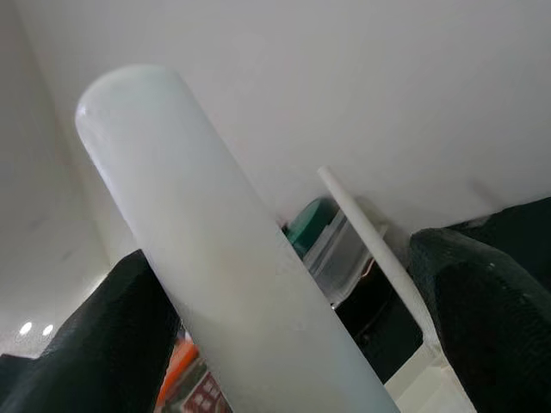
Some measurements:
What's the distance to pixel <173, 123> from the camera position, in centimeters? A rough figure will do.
Approximately 8 cm.
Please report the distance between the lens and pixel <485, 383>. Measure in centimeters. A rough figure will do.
Around 7 cm.
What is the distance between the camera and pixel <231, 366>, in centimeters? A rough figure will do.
I'd say 7 cm.
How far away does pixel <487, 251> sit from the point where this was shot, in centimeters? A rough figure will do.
Maybe 7 cm.
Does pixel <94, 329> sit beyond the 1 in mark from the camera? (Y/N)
Y
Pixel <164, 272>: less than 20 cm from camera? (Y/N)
Y
